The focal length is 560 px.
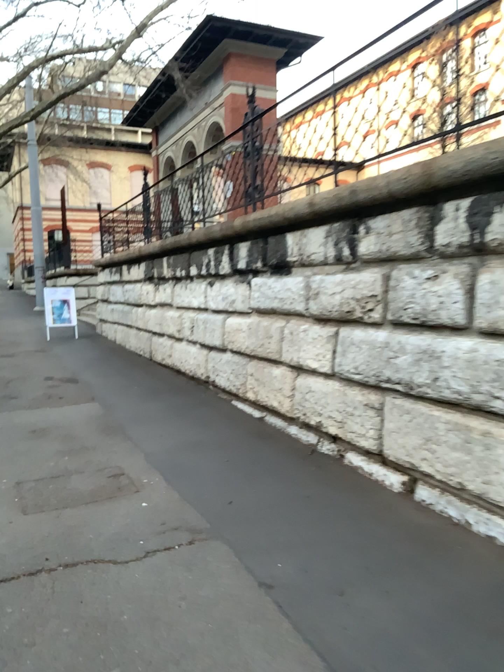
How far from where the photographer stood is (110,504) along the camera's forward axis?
3.45 meters

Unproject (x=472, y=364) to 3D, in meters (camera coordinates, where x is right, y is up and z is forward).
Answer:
(1.24, -0.20, 3.15)

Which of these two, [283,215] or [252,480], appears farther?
[283,215]

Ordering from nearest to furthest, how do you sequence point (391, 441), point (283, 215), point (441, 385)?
1. point (441, 385)
2. point (391, 441)
3. point (283, 215)

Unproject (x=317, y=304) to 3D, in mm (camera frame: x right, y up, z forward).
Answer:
(557, 201, 4684)

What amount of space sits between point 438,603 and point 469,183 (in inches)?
89.0

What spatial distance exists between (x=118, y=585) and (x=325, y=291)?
280cm

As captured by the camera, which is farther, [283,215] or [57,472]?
[283,215]

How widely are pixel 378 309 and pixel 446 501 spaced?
4.48 ft

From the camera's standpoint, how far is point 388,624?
229 cm

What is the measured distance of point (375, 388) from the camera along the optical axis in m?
3.97

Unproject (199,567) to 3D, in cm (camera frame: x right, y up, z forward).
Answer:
(-25, -115, 271)

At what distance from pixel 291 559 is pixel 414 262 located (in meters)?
2.02

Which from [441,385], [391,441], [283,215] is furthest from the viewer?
[283,215]

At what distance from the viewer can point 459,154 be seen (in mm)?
3162

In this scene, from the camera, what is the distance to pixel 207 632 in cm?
224

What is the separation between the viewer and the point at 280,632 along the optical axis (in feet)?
7.35

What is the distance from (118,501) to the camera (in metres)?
3.49

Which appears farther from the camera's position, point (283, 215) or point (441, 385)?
point (283, 215)

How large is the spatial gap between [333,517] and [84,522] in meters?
1.43

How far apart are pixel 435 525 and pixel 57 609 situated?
2017mm

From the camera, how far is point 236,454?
450 centimetres

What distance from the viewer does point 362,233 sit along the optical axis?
4.21 meters
